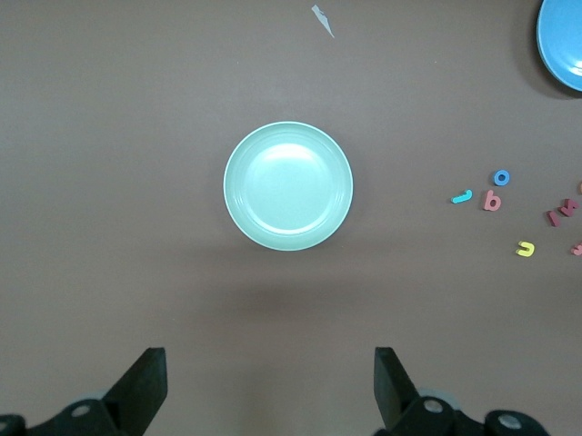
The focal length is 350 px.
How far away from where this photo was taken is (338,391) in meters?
0.622

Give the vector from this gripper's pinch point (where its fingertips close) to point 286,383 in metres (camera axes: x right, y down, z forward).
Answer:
(-0.002, 0.223, 0.455)

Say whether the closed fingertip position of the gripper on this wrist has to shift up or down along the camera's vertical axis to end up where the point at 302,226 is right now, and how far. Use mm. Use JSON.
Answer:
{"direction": "up", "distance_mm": 55}

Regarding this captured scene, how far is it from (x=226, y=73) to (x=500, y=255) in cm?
53.3

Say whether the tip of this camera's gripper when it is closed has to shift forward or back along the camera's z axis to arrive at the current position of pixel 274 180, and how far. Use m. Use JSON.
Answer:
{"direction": "forward", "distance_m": 0.391}

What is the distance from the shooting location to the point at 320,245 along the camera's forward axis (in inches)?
22.79

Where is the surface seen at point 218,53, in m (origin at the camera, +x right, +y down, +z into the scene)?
(-0.113, -0.255, 0.528)

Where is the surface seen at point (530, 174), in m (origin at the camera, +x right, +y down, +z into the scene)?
(0.383, -0.076, 0.564)

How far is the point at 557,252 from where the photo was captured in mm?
587

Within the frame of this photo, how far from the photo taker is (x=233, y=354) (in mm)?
609

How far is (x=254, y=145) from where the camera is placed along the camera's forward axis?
0.541 metres

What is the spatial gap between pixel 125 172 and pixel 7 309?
0.315 metres

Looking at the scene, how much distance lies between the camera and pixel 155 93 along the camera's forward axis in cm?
53.6

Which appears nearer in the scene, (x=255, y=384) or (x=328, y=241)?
(x=328, y=241)

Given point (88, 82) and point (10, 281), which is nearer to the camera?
point (88, 82)

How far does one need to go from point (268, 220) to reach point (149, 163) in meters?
0.208

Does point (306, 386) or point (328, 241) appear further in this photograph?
point (306, 386)

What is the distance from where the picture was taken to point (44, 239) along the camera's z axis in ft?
1.874

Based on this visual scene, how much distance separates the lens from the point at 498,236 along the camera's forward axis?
1.905 feet

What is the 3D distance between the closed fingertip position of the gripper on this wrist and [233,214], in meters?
0.396

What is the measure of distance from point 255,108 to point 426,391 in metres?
0.566

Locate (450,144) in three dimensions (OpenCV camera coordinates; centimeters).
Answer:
(24.8, -12.2, 55.5)

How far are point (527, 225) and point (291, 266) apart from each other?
39.7 centimetres

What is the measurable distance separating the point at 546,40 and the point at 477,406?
615 mm

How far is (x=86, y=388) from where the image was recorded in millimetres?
616
